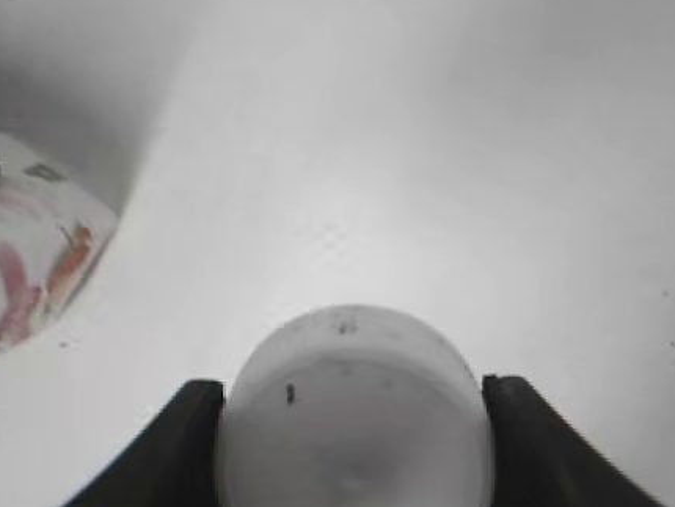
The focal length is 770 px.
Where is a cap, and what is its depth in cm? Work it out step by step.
Position in the image: (355, 470)
Edge pixels: (215, 452), (493, 452)
Size in pixels = 493 - 215 = 278 px
Physical size ≈ 3.7 cm
Distance from the camera = focal length × physical size / size in pixels = 770 × 3.7 / 278 = 10.2 cm
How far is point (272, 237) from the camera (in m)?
0.257
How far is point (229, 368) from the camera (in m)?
0.272
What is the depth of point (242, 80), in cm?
24.4
